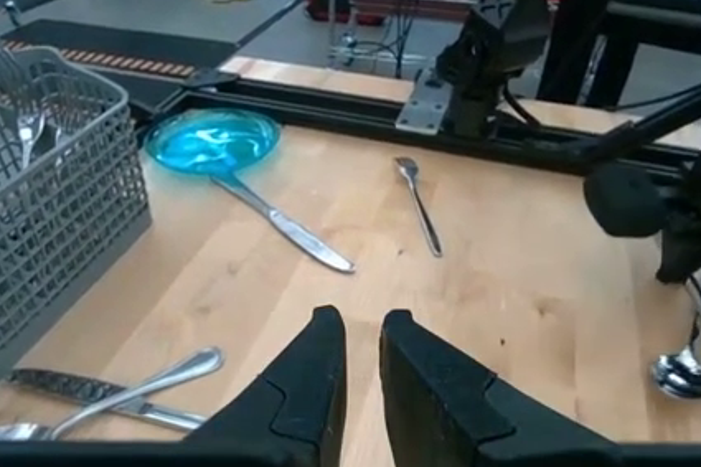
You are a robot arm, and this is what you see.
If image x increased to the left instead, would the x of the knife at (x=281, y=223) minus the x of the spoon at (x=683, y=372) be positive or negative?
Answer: positive
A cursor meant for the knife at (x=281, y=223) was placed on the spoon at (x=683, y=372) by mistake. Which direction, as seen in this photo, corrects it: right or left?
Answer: left
